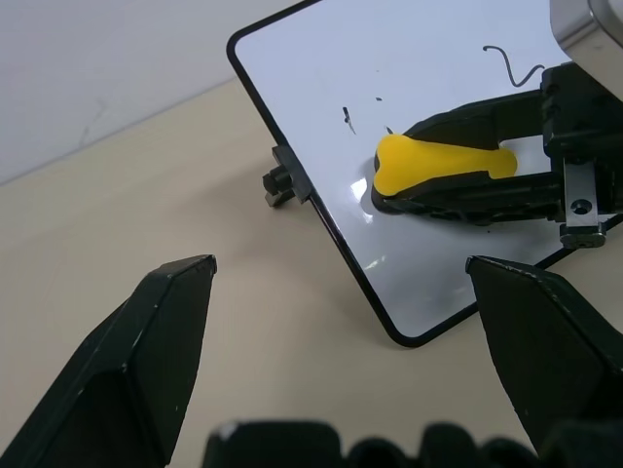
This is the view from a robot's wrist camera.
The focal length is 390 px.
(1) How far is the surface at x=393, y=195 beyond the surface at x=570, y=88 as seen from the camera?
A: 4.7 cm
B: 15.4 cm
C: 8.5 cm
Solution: A
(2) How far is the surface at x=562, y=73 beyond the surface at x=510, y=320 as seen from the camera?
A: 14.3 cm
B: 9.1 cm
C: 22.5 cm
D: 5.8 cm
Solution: D
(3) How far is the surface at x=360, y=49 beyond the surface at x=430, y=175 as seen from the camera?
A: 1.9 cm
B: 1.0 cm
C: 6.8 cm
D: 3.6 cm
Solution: D
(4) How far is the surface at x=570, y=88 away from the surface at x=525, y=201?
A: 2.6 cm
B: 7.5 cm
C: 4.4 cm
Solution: C
